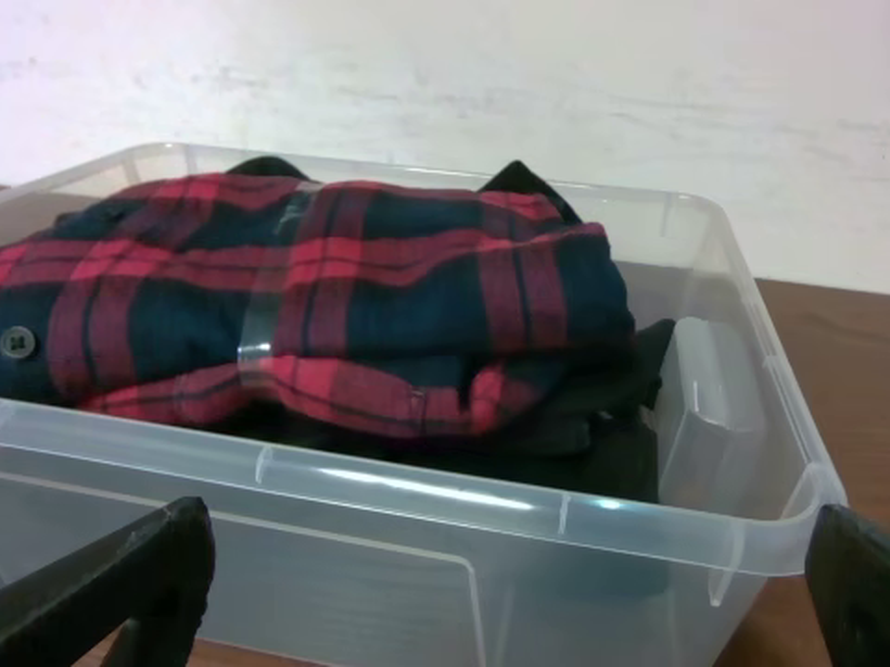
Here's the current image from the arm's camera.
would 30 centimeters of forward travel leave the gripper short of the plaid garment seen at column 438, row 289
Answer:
nope
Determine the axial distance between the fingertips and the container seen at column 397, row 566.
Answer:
66 millimeters
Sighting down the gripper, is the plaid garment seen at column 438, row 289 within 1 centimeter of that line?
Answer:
nope
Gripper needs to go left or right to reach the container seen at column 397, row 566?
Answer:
left
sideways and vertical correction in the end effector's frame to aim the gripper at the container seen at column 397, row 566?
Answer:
left: 35 millimeters, down: 72 millimeters
